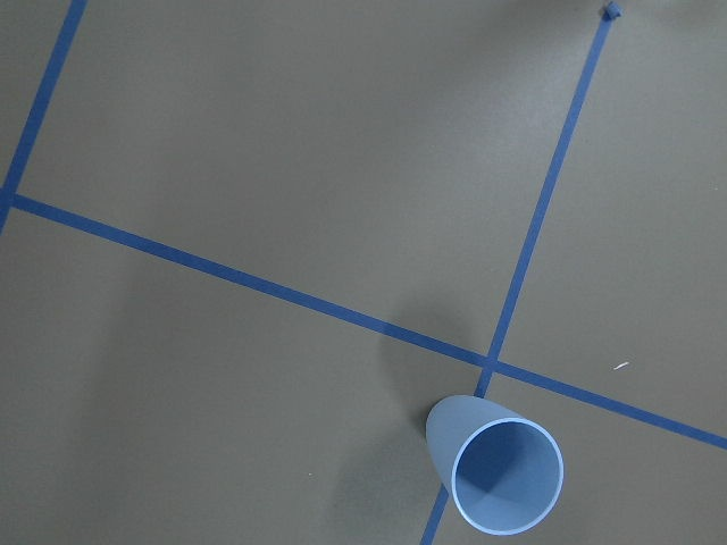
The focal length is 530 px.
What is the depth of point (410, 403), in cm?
44.3
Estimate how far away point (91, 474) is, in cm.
40.2
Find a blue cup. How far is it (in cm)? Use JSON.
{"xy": [498, 464], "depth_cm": 41.5}
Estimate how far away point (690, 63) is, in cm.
47.4
